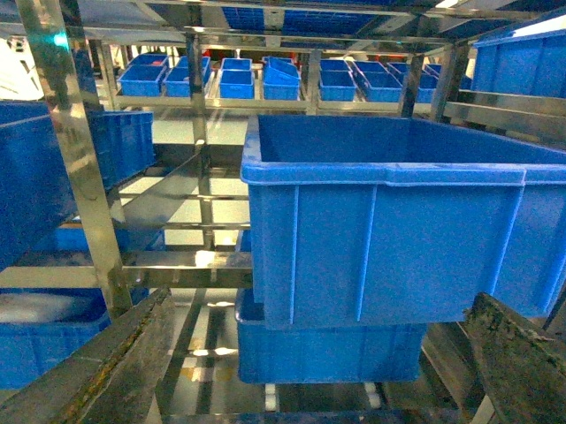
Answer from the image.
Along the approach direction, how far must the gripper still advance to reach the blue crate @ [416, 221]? about 197 mm
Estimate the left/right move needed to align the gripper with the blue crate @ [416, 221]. right: 103 mm
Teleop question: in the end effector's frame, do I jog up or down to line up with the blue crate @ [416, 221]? down
